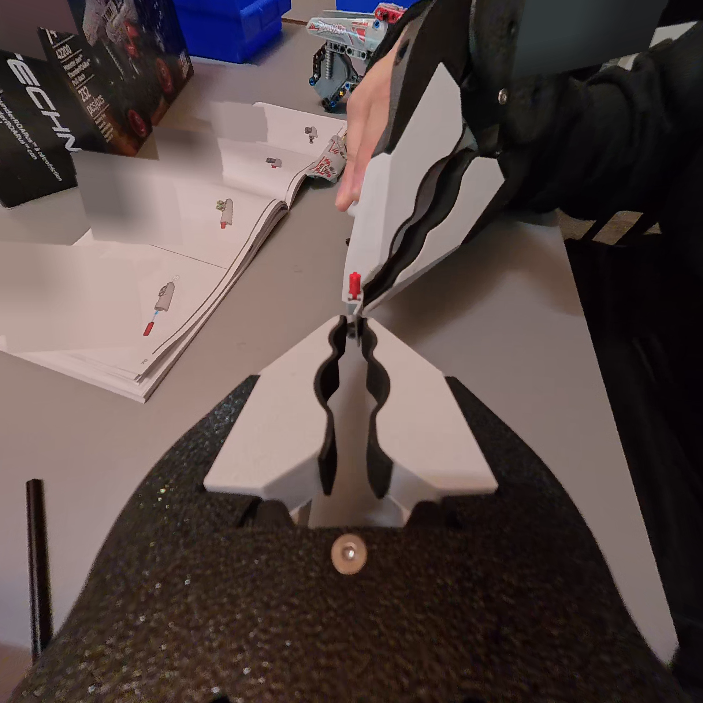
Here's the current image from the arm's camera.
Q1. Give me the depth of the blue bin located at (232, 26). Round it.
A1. In this image, the depth of the blue bin located at (232, 26) is roughly 16 in.

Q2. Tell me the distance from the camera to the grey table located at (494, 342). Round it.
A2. Looking through the camera, the grey table located at (494, 342) is about 8 in away.

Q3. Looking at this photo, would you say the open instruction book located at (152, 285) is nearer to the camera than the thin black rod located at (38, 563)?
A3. nope

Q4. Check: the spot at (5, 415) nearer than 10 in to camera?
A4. yep

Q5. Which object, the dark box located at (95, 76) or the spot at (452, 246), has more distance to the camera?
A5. From the camera's viewpoint, the farther of the dark box located at (95, 76) and the spot at (452, 246) is the dark box located at (95, 76).

